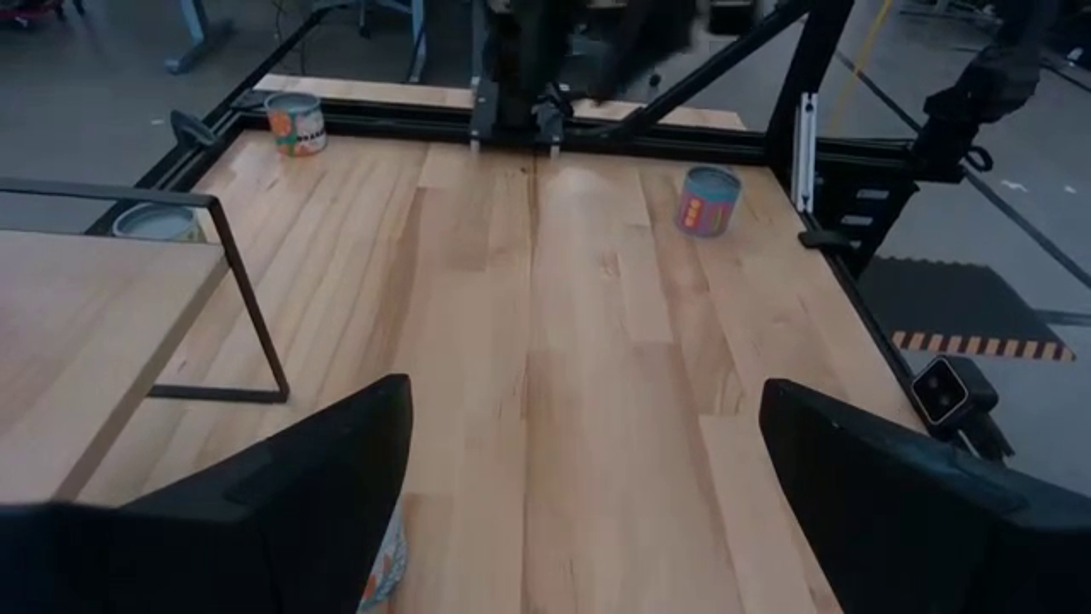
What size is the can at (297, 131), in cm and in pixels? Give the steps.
Real span ≈ 8.3 cm
Edges: (290, 92), (302, 156)
Span in pixels = √((302 − 290)² + (156 − 92)²) = 65 px
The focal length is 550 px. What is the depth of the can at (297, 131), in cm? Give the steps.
Distance = focal length × real span ÷ span in pixels = 550 × 8.3 ÷ 65 = 70.2 cm
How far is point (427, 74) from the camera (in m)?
3.160
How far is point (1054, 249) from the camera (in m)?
2.522
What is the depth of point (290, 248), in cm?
55.5
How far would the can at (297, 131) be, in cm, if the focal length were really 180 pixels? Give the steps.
Distance = focal length × real span ÷ span in pixels = 180 × 8.3 ÷ 65 = 23.0 cm
